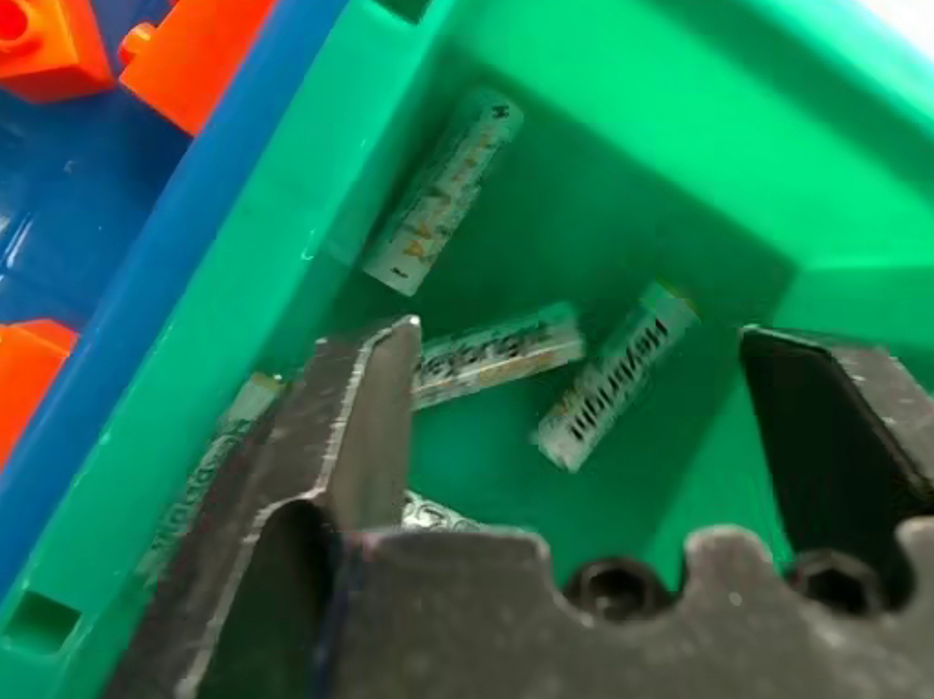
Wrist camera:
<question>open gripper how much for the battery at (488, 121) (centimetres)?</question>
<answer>Approximately 1.5 centimetres.</answer>
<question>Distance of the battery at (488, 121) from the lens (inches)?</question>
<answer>Approximately 6.7 inches.</answer>
